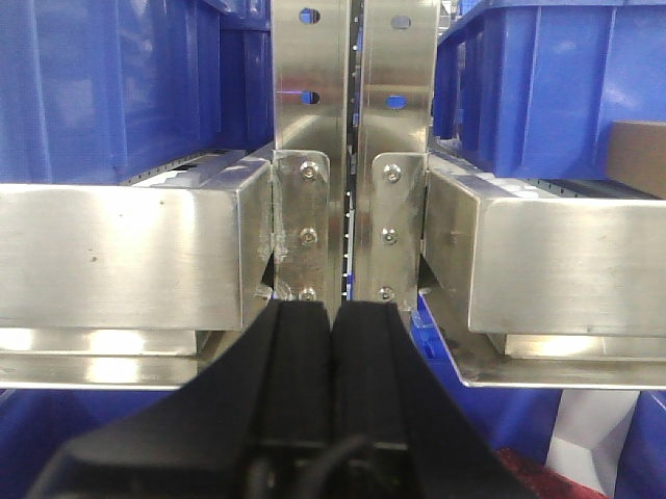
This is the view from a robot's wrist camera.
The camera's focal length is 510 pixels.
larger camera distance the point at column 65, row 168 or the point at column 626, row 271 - the point at column 65, row 168
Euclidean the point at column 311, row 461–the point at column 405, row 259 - 0.317 m
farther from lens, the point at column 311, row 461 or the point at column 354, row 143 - the point at column 354, row 143
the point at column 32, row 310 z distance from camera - 0.236 m
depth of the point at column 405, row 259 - 0.382 m
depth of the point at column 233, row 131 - 0.754 m
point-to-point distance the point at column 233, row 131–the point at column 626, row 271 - 0.600 m
